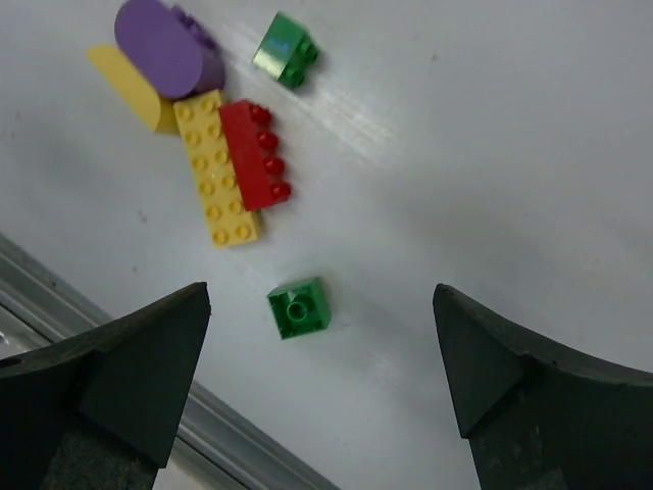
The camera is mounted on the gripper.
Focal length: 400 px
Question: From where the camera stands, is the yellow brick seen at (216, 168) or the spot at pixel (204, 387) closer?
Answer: Looks like the yellow brick seen at (216, 168).

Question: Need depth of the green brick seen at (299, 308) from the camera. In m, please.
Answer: It's about 0.264 metres away.

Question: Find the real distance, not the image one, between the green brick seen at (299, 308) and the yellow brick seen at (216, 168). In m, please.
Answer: approx 0.104 metres

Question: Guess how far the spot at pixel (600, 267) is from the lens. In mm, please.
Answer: I'd say 243 millimetres.

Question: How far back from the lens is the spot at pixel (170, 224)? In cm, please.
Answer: It's 28.4 centimetres away.

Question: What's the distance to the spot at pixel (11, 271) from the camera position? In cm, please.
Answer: 31.4 centimetres or so.

